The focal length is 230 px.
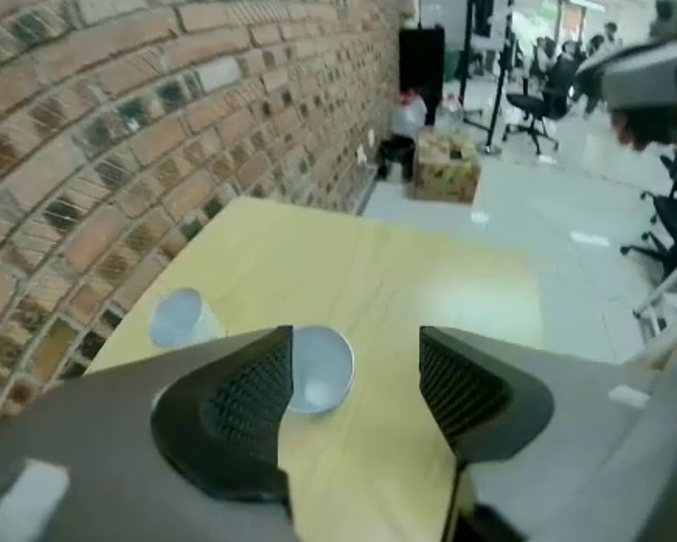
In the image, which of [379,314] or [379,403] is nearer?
[379,403]

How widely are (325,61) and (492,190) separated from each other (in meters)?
1.50

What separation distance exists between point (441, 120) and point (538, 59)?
7.953 ft

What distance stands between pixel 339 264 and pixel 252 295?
0.14 m

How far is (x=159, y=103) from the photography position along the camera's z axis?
0.28m

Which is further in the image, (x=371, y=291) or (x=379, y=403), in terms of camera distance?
(x=371, y=291)

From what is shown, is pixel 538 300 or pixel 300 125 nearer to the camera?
pixel 538 300

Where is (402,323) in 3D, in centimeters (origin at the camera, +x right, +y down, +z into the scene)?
(8.0, 6.9, 29.5)

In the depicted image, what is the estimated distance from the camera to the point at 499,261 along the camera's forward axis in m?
0.32

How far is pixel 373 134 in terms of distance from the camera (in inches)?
53.05

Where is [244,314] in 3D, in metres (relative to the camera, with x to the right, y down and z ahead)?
(-0.134, 0.066, 0.335)

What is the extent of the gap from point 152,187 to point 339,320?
383mm

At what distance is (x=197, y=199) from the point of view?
43.0 centimetres

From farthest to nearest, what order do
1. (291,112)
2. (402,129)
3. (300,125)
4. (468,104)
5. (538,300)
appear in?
(468,104)
(402,129)
(300,125)
(291,112)
(538,300)

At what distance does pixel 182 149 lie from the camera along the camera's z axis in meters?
0.36

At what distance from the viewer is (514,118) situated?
83.62 inches

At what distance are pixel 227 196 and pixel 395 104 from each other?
172.3cm

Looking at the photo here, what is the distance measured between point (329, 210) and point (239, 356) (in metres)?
1.02

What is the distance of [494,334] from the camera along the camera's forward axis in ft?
0.86

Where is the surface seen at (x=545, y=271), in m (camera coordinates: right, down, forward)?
(1.154, 0.058, 1.062)

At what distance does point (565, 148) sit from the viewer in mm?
1707

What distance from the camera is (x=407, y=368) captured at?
0.866 feet

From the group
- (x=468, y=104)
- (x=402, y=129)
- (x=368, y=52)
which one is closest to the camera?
(x=368, y=52)
